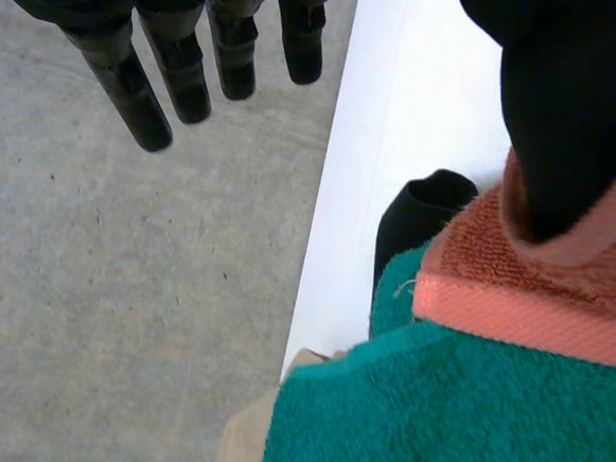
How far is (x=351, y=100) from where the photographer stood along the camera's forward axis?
21.59 inches

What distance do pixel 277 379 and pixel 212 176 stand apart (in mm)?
284

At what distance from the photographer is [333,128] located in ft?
1.92

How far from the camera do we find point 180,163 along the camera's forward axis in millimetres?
519

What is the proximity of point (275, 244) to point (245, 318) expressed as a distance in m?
0.10

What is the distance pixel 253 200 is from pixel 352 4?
0.32 metres

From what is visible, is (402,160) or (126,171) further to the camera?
(126,171)

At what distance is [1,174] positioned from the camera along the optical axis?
45.6 cm

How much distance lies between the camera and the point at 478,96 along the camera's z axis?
0.34m

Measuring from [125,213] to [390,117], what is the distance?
32.5 cm

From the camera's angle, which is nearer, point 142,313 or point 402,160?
point 402,160

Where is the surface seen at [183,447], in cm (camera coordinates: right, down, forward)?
(-15.5, 27.1, 51.3)

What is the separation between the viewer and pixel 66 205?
0.48m

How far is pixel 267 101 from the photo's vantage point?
0.56 metres

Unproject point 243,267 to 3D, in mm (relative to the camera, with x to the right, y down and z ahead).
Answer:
(-84, 48, 543)

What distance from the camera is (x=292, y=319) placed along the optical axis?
1.862 feet
